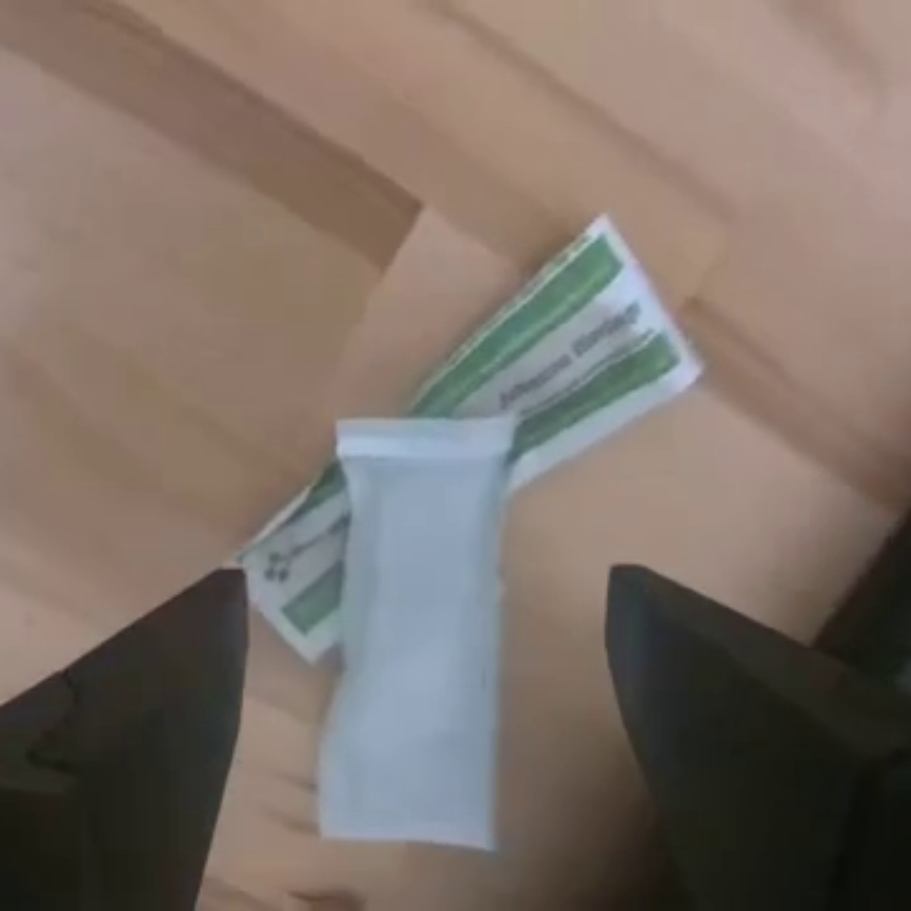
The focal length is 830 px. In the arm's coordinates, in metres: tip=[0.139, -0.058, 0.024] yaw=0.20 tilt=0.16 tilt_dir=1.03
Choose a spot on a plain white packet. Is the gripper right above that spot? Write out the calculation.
Plain white packet: at (416, 636)
Spot straight below the gripper: (396, 507)
Offset right in the image ~ 0.005 m
Offset up in the image ~ -0.026 m
Image right, in the arm's axes = (cos(yaw), sin(yaw)) = (cos(0.20), sin(0.20)) = (0.980, 0.199)
Image up, in the arm's axes = (-sin(yaw), cos(yaw)) = (-0.199, 0.980)
Move = offset right * image right + offset up * image up = 0.005 * (0.980, 0.199) + (-0.026) * (-0.199, 0.980) = (0.010, -0.024) m
Goal = tip + move = (0.139, -0.058) + (0.010, -0.024) = (0.149, -0.082) m
Length of the move = sqrt(0.010**2 + (-0.024)**2) = 0.026 m
Lined up (within 0.02 m)? 0.026 >= 0.02, so no
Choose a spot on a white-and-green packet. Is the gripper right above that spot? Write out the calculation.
White-and-green packet: at (530, 368)
Spot straight below the gripper: (396, 507)
Offset right in the image ~ 0.023 m
Offset up in the image ~ 0.025 m
Image right, in the arm's axes = (cos(yaw), sin(yaw)) = (cos(0.20), sin(0.20)) = (0.980, 0.199)
Image up, in the arm's axes = (-sin(yaw), cos(yaw)) = (-0.199, 0.980)
Move = offset right * image right + offset up * image up = 0.023 * (0.980, 0.199) + 0.025 * (-0.199, 0.980) = (0.018, 0.029) m
Goal = tip + move = (0.139, -0.058) + (0.018, 0.029) = (0.157, -0.029) m
Length of the move = sqrt(0.018**2 + 0.029**2) = 0.034 m
Lined up (within 0.02 m)? 0.034 >= 0.02, so no
